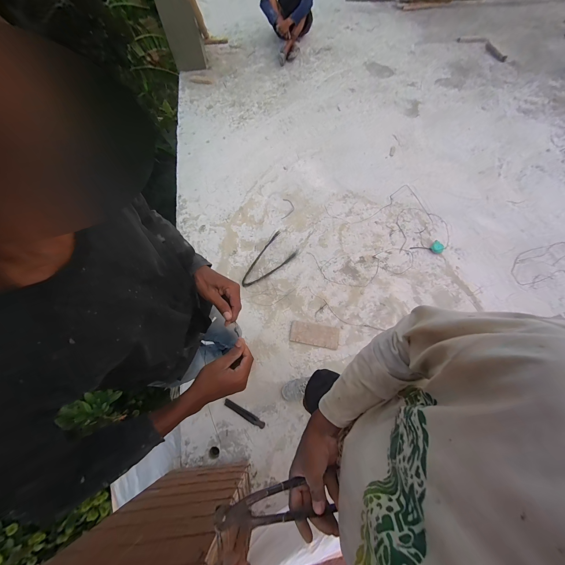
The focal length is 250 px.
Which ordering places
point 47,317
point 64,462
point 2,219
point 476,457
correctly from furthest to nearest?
point 64,462
point 47,317
point 2,219
point 476,457

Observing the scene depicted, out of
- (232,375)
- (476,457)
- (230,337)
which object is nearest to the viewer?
(476,457)

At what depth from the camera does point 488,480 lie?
0.18 meters

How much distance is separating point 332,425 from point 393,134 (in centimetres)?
245.8

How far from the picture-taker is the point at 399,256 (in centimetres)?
170.6

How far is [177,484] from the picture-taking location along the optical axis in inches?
38.39

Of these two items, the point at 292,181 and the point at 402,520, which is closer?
the point at 402,520

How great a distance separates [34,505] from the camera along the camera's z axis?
0.31 m

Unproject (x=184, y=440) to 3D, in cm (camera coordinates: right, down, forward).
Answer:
(-51.4, 82.4, 129.5)

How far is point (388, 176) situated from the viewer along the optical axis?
1.98m

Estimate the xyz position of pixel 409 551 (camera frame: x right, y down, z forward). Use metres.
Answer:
(0.113, 0.240, 0.222)

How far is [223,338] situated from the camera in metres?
1.07

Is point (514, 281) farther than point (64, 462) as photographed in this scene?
Yes

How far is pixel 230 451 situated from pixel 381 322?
110.8 cm

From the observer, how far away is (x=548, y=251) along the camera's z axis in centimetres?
172.6

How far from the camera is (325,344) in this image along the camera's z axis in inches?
59.40

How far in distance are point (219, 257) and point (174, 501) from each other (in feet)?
4.24

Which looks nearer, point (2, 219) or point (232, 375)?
point (2, 219)

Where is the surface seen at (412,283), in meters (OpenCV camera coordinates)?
(0.862, 0.007, 1.650)

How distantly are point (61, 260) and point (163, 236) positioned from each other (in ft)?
0.96

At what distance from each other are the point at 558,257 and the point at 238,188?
234.1cm

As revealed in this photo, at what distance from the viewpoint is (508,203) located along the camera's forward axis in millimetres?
1880

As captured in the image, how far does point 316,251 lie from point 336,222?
30.2 centimetres
